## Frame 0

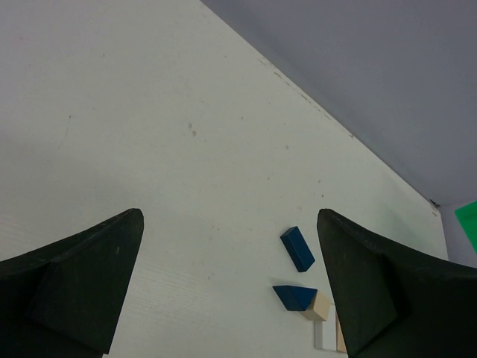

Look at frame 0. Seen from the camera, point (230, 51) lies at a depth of 18.9 in.
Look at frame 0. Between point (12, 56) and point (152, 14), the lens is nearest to point (12, 56).
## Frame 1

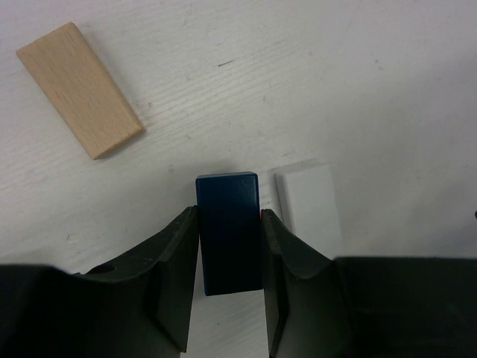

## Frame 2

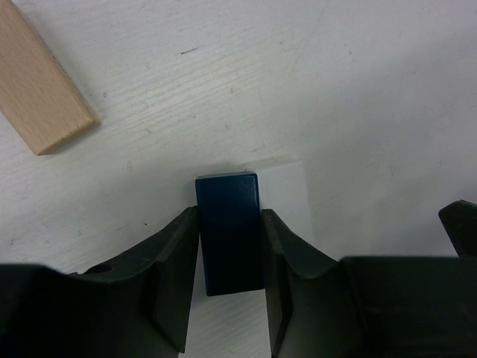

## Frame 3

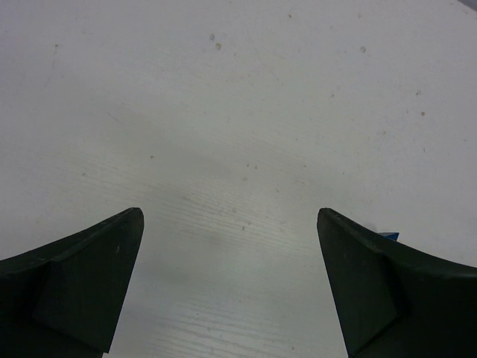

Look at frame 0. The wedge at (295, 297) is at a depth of 14.3 in.
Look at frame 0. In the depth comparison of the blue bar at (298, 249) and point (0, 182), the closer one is point (0, 182).
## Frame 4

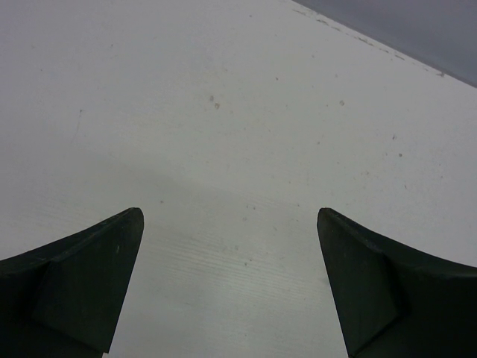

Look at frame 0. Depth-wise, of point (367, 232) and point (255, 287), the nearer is point (367, 232).
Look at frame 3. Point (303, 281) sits 10.5 in from the camera.
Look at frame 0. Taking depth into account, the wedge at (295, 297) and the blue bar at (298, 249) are 2.8 in apart.
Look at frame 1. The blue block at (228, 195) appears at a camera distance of 5.5 in.
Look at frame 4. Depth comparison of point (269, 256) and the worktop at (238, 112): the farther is the worktop at (238, 112).
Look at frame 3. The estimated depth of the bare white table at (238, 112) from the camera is 11.0 in.
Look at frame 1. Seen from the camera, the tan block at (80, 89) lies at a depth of 5.4 in.
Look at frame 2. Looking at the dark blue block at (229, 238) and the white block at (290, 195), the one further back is the white block.
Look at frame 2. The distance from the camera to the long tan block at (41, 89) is 4.9 in.
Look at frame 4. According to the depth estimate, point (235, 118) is 13.5 in from the camera.
